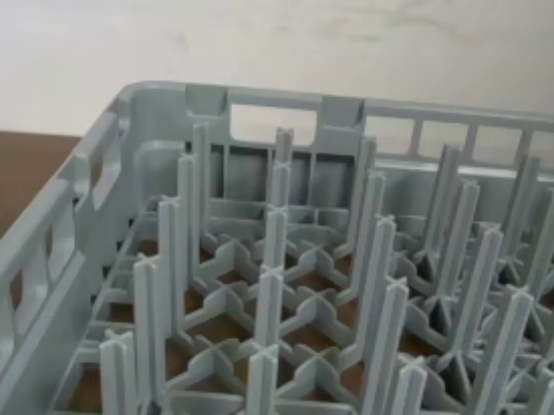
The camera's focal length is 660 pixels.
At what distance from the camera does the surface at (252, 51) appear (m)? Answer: 0.631 m
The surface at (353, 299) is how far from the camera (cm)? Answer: 40.5 cm
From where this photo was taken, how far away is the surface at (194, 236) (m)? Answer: 0.428 m
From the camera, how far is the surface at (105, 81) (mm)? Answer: 627 mm
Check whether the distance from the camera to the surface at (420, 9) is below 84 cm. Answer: yes
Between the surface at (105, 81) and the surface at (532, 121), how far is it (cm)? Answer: 38.6 cm
